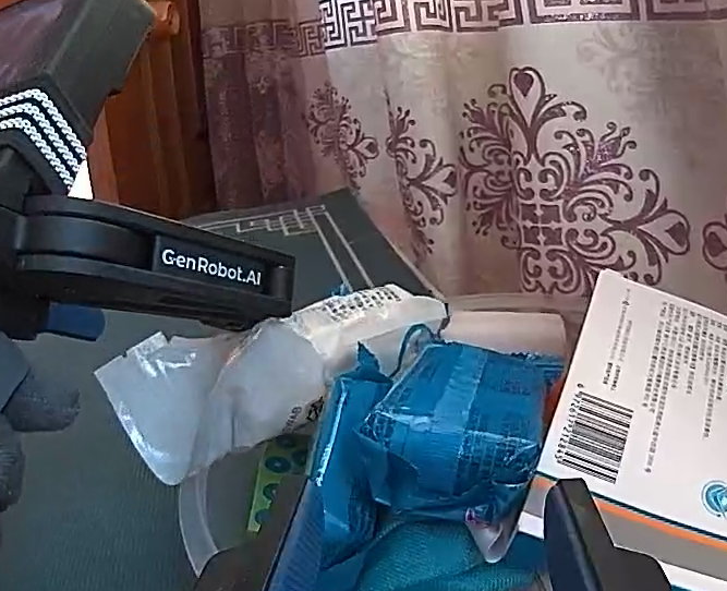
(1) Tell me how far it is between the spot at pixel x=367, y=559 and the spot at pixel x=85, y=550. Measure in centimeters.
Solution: Roughly 13.2 cm
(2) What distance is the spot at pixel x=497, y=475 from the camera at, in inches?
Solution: Roughly 6.2 in
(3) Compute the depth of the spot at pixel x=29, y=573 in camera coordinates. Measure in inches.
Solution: Roughly 8.8 in
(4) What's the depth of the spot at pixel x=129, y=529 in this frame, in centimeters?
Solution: Roughly 24.5 cm
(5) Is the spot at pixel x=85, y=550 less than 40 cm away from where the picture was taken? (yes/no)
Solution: Yes
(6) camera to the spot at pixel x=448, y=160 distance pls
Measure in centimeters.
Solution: Roughly 40.4 cm
